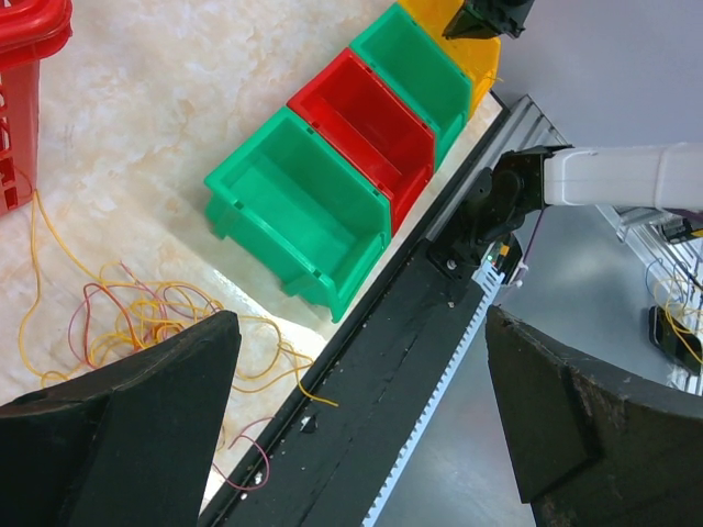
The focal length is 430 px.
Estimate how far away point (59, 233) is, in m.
0.363
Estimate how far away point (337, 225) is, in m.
0.496
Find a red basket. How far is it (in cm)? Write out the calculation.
Pixel: (345, 103)
Endpoints: (322, 71), (420, 191)
Size in the image = sqrt((420 - 322)^2 + (191 - 71)^2) = 155 px
Physical size: about 17.5 cm
Depth = focal length * physical size / size in the image = 430 * 17.5 / 155 = 48.5 cm
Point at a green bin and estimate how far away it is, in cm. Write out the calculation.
Pixel: (293, 203)
Endpoints: (232, 154), (369, 270)
Size in the image = sqrt((369 - 232)^2 + (270 - 154)^2) = 180 px
Physical size: about 18.0 cm
Depth = focal length * physical size / size in the image = 430 * 18.0 / 180 = 43.0 cm
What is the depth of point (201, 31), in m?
0.481
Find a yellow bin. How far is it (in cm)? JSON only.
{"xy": [477, 55], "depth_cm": 64.5}
